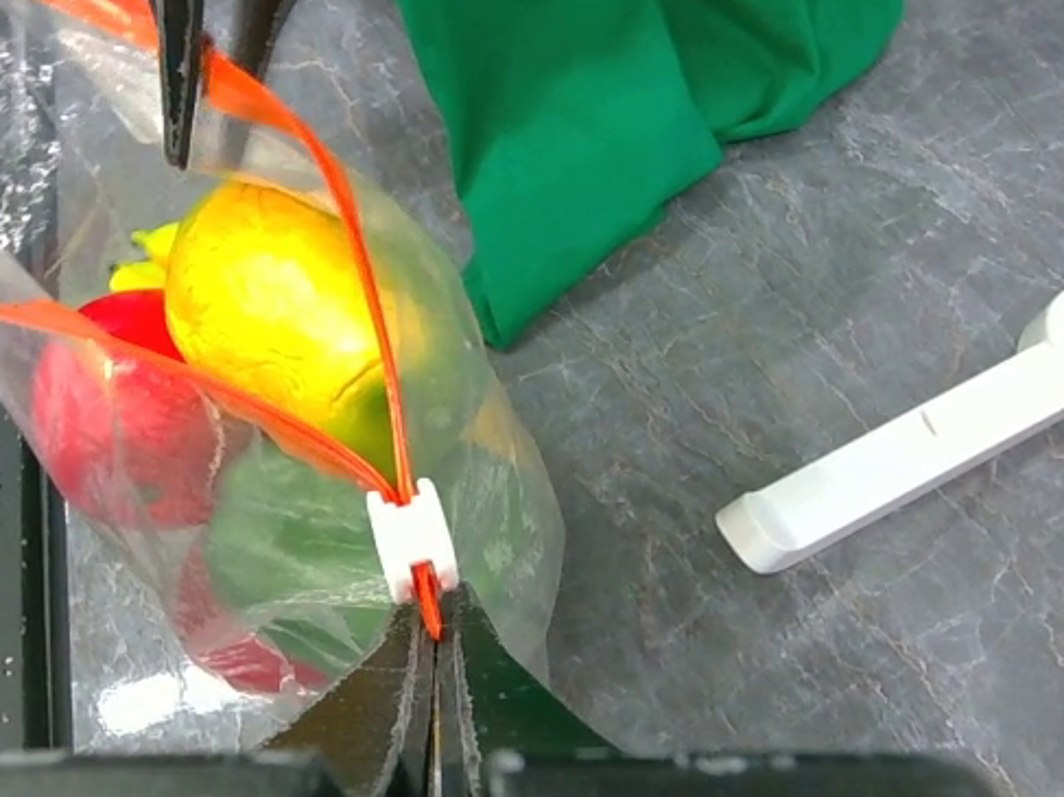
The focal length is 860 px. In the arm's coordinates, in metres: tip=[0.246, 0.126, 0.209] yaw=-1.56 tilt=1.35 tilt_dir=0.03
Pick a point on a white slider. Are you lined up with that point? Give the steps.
White slider: pixel (414, 542)
Going straight down, the gripper lands at: (499, 791)
Error right in the image ≈ -0.004 m
Error up in the image ≈ 0.011 m
Image right, in the arm's axes = (cos(yaw), sin(yaw)) = (cos(-1.56), sin(-1.56)) = (0.011, -1.000)
Image up, in the arm's axes = (-sin(yaw), cos(yaw)) = (1.000, 0.011)
Move = error right · image right + error up · image up = -0.004 · (0.011, -1.000) + 0.011 · (1.000, 0.011) = (0.011, 0.004) m
Target = tip + move = (0.246, 0.126) + (0.011, 0.004) = (0.257, 0.130) m
Length of the move = √(0.011² + 0.004²) = 0.012 m
Lined up (within 0.02 m)? 0.012 < 0.02, so yes
